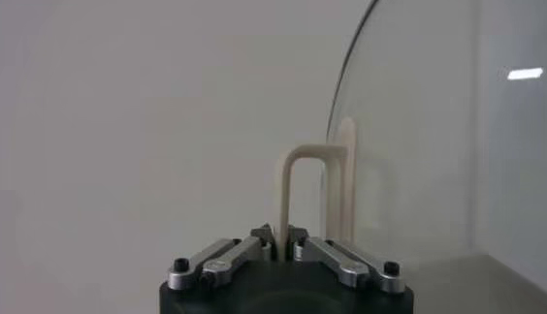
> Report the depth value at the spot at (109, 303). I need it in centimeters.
That's 61.1 cm.
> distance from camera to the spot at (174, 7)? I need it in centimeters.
Maybe 52.8 cm.
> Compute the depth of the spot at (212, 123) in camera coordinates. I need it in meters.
The depth is 0.546 m.
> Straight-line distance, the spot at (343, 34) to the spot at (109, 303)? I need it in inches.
It's about 25.8 in.
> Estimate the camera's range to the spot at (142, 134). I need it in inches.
Maybe 22.2 in.
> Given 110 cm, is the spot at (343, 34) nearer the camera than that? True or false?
True
